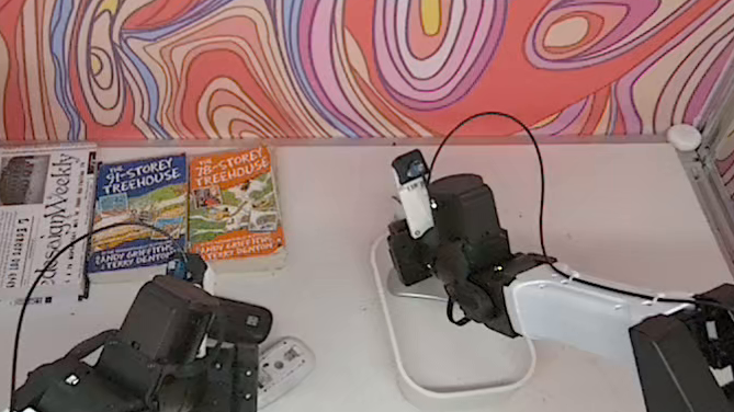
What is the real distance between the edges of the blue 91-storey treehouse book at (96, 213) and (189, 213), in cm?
13.0
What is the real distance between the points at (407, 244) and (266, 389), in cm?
23.7
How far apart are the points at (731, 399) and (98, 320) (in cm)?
44.7
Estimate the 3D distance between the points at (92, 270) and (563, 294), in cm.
61.6
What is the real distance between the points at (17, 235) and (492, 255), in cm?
62.3
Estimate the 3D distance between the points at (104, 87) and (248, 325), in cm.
43.5
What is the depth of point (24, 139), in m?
1.25
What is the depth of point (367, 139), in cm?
126.3
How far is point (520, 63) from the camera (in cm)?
116.4
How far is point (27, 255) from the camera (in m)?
1.05
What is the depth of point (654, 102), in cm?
122.2
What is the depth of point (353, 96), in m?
1.21
